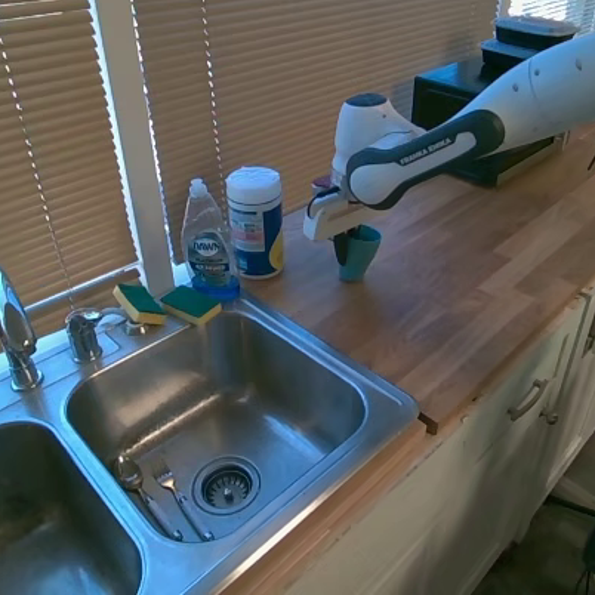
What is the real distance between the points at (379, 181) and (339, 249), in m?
0.297
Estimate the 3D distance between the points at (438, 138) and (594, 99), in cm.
19.5
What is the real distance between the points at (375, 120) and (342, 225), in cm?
21.7
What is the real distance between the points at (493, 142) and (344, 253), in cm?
43.4
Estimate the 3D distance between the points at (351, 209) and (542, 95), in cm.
41.7
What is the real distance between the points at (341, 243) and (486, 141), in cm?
41.3
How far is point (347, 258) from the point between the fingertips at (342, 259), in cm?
1.4
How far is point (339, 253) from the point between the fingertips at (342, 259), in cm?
2.4
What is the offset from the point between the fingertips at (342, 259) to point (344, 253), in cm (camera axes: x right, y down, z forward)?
0.1, -1.2, -3.0
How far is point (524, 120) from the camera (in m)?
0.781
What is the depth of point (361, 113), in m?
0.957
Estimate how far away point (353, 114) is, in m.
0.965
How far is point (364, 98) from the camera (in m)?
0.978
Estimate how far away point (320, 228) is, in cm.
105.8
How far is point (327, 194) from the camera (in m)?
1.042
